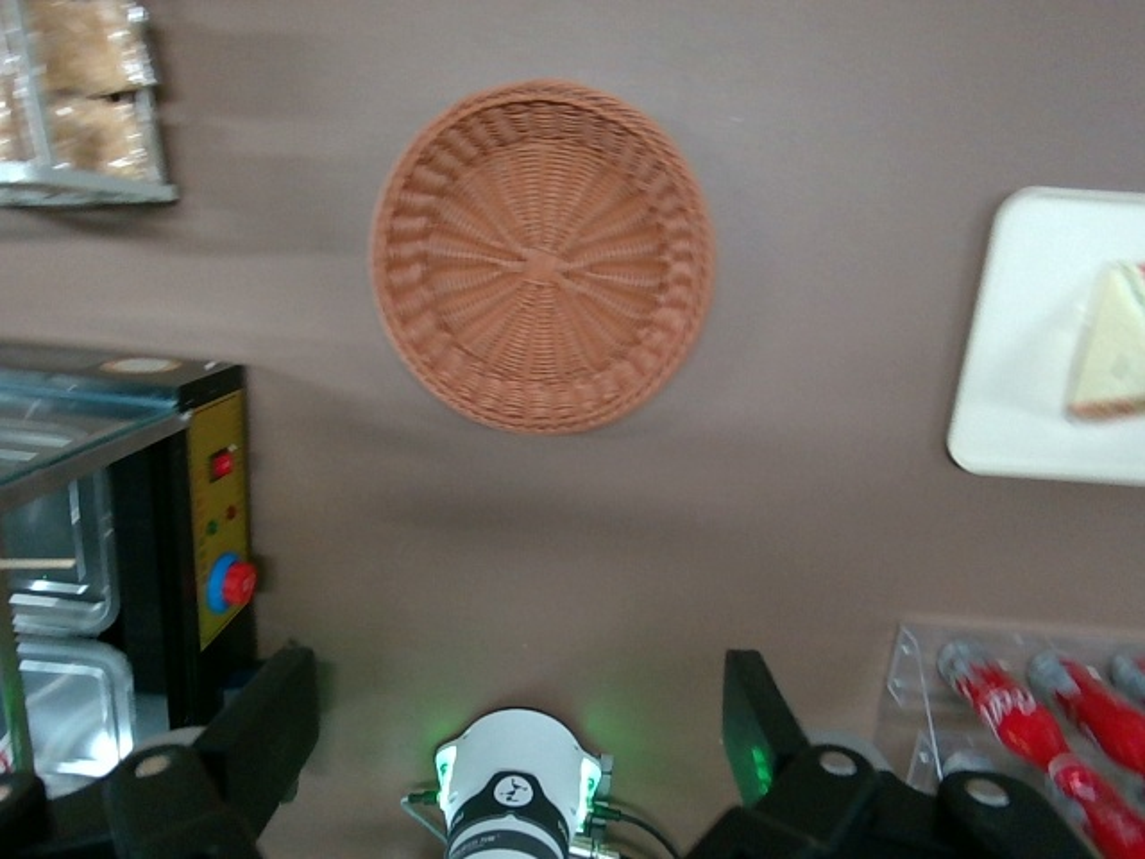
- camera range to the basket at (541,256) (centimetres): 63.3
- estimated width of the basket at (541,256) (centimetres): 29.1
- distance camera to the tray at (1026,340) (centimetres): 65.1
